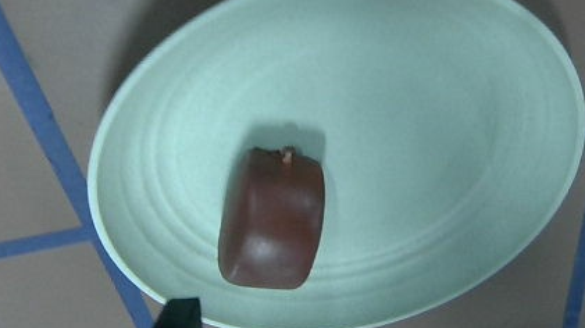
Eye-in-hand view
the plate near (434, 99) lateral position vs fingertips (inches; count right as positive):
1
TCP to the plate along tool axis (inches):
5
